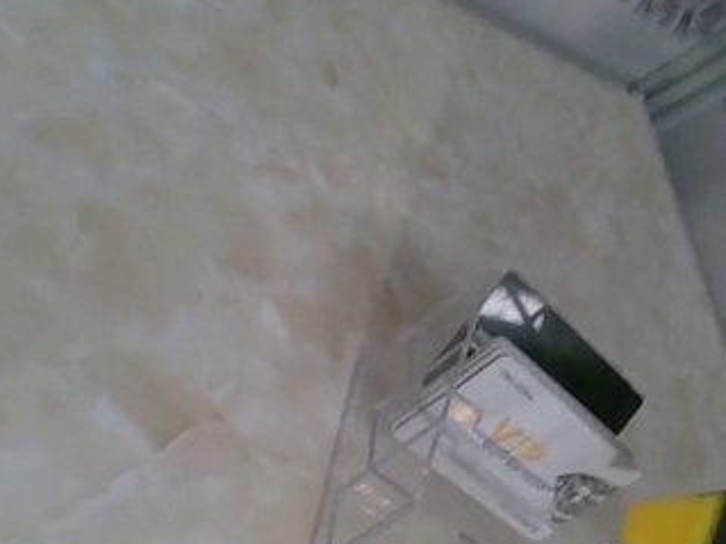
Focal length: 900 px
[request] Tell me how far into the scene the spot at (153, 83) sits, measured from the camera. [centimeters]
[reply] 34.8 centimeters
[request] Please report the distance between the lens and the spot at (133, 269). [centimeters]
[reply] 30.3 centimeters
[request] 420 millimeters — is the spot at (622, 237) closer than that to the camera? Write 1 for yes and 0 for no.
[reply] 0
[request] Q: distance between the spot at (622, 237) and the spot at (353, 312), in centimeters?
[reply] 29.1 centimeters
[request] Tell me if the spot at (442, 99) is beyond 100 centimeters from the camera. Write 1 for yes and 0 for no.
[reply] 0
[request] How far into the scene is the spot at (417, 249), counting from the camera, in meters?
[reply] 0.431 meters
